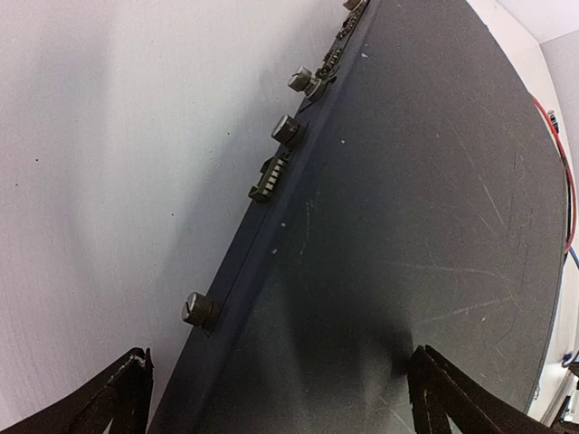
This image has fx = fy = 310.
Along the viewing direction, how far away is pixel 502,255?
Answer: About 132 millimetres.
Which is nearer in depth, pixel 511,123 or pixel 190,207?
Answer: Pixel 190,207.
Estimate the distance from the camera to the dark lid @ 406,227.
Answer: About 97 millimetres.
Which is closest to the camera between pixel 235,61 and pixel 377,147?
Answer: Pixel 377,147.
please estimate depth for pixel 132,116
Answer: About 103 millimetres.
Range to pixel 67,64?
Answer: About 91 millimetres.
